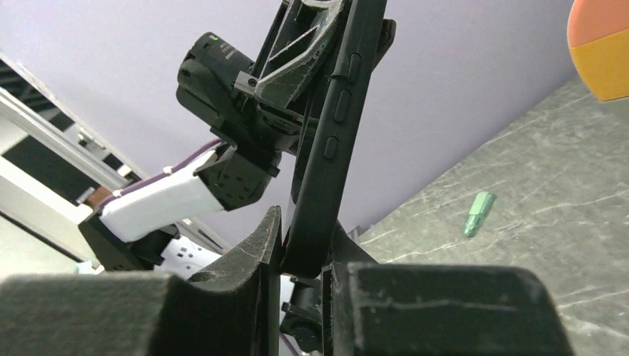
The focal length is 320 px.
the spot at [413, 239] depth value: 61 cm.
the spot at [590, 235] ↔ the spot at [257, 139] distance: 40 cm.
sensor-to-spot at [51, 138] distance: 68 cm.
the spot at [460, 119] range from camera: 65 cm.
the spot at [590, 235] depth: 38 cm.
the spot at [413, 239] / the spot at [51, 138] distance: 78 cm.
